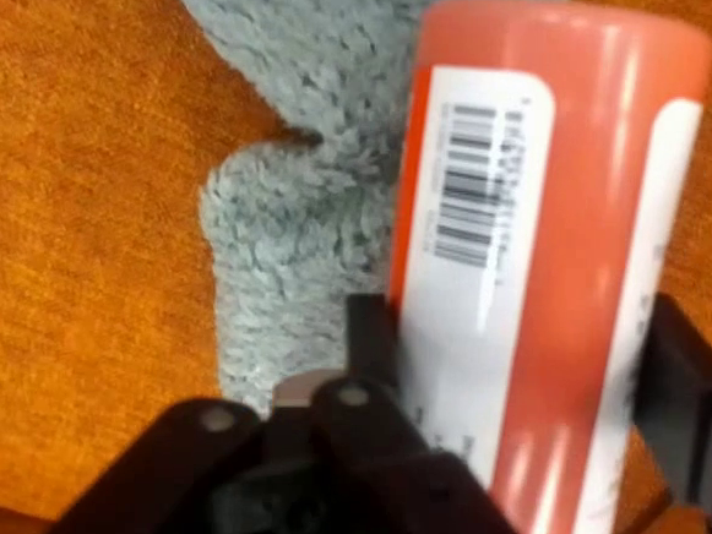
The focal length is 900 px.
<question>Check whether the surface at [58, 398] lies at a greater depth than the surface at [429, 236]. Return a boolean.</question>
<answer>true</answer>
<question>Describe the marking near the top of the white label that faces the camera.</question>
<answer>It is a barcode made of dark parallel bars.</answer>
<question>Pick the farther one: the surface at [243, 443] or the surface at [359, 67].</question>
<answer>the surface at [359, 67]</answer>
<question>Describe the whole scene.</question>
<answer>A reddish-orange cylindrical container with white labels is between the dark jaws of a gripper. Behind it, a fuzzy grey-green cloth lies on an orange-brown surface. The view is close up and somewhat blurry.</answer>
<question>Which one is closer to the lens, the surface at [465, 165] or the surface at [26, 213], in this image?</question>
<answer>the surface at [465, 165]</answer>
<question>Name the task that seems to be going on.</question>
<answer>gripping a bottle</answer>
